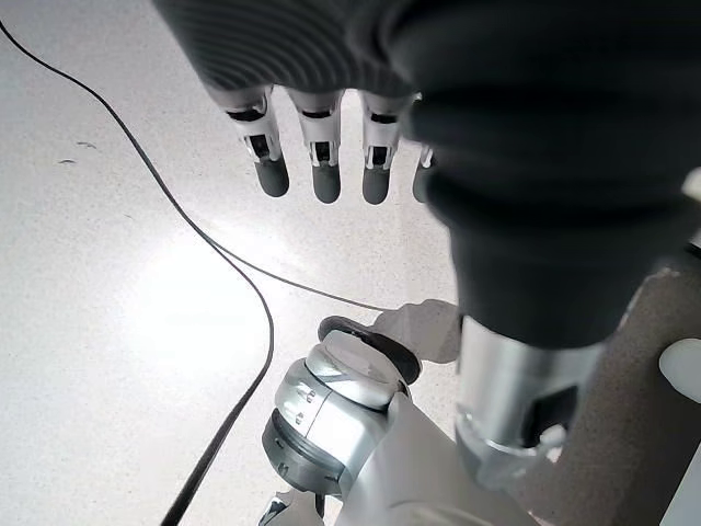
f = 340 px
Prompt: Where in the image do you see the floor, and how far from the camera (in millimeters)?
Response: (133, 273), 651 mm

